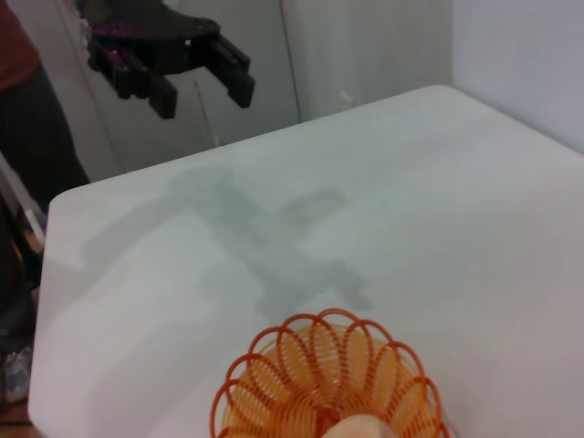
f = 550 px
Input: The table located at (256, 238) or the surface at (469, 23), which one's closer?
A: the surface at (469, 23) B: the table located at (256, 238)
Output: B: the table located at (256, 238)
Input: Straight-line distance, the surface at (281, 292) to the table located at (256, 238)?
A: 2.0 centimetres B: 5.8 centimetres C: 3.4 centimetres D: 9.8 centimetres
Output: D: 9.8 centimetres
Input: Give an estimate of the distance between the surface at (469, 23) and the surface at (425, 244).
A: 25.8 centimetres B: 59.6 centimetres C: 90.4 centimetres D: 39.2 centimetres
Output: D: 39.2 centimetres
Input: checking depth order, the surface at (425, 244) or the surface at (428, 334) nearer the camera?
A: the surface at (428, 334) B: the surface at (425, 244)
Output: A: the surface at (428, 334)
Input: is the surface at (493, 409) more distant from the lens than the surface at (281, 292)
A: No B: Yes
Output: A: No
